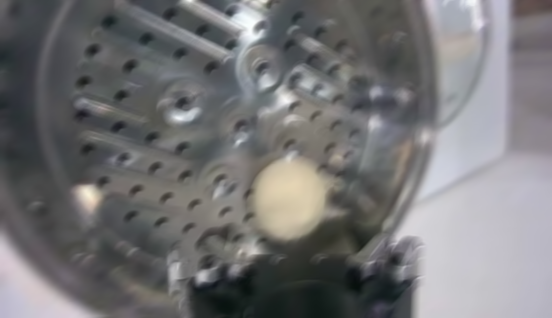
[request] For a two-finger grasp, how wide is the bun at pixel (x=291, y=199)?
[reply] Around 2.7 in.
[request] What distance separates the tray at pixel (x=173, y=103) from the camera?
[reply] Around 8.7 in.
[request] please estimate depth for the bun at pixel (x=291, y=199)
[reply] Around 9.4 in.
